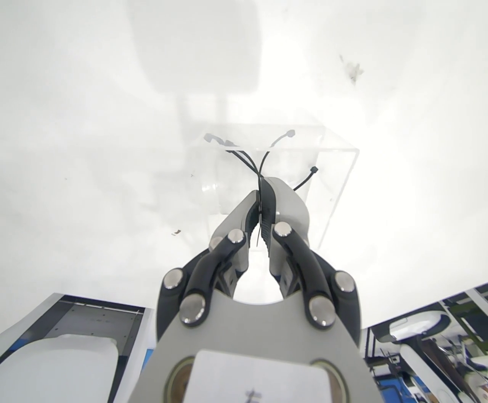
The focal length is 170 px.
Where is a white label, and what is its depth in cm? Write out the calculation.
Pixel: (221, 377)
Edge pixels: (190, 376), (328, 376)
Size in the image = 328 - 190 = 138 px
Real size ~ 3.5 cm
Distance from the camera = focal length * real size / size in the image = 170 * 3.5 / 138 = 4.3 cm
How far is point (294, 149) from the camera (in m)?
0.137
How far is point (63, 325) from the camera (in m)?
0.438
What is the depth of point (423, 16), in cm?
9.6
